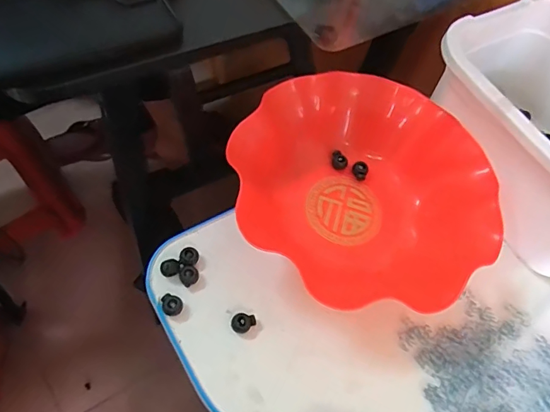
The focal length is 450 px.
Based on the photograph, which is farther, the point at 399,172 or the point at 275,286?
the point at 399,172

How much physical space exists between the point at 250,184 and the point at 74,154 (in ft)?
3.13

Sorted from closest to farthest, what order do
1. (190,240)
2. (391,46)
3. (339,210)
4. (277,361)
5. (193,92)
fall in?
1. (277,361)
2. (190,240)
3. (339,210)
4. (193,92)
5. (391,46)

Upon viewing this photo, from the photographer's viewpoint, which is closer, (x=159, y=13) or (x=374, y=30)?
(x=159, y=13)

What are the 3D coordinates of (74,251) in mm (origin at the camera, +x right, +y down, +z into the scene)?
(-446, 100, 1004)

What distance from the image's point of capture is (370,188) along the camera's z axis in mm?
443

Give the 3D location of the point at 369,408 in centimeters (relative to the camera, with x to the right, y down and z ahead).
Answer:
(7.3, 15.7, 35.1)

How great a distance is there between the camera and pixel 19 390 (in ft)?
2.88

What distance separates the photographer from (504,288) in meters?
0.42

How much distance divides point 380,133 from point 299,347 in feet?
0.71

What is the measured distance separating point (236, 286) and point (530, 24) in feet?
1.27

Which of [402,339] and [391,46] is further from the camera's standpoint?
[391,46]

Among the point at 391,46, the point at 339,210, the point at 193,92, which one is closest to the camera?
the point at 339,210

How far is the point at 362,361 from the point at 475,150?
0.21 metres

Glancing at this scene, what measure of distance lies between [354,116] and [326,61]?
0.19m

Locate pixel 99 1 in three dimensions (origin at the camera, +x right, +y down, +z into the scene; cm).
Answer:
(-13.8, -16.1, 35.6)

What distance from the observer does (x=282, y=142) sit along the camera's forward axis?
0.42m

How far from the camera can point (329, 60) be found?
1.961 ft

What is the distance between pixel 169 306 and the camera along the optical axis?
1.154 feet

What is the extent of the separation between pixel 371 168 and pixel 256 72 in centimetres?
21.8

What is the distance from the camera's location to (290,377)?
1.147 ft

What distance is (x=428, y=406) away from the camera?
35.4 cm

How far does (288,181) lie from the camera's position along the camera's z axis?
1.384ft
